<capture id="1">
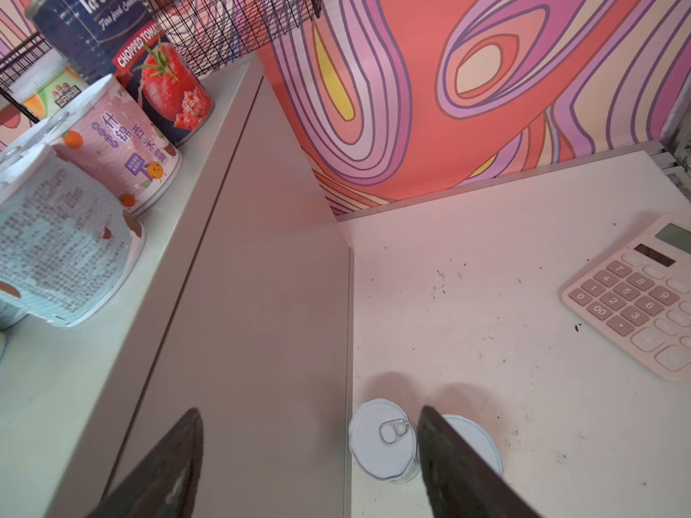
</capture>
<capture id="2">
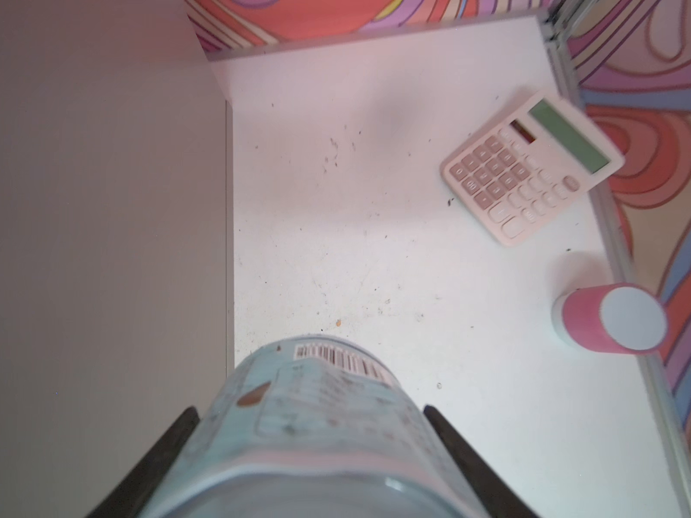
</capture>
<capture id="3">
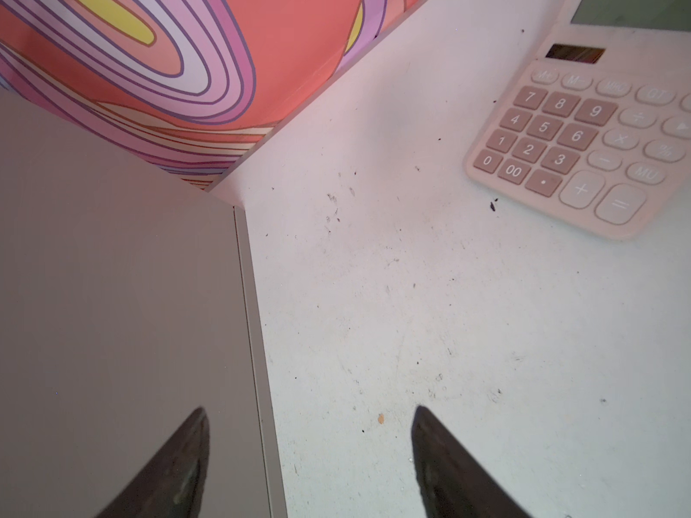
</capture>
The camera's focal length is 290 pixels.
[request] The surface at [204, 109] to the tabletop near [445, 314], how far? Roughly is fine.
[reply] 42 centimetres
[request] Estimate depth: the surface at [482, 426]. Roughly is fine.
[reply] 23 centimetres
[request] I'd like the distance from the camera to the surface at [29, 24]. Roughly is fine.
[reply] 27 centimetres
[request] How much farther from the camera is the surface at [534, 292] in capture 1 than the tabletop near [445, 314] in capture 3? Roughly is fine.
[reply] 17 centimetres
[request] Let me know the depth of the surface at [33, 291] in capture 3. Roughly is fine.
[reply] 17 centimetres
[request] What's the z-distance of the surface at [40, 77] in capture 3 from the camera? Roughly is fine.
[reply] 32 centimetres
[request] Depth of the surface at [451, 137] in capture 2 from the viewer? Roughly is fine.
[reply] 41 centimetres
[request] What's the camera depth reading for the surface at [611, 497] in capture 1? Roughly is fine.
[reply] 31 centimetres
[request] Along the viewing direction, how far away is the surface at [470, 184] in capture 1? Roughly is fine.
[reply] 58 centimetres
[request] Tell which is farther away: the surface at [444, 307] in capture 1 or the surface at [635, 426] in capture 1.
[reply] the surface at [444, 307] in capture 1
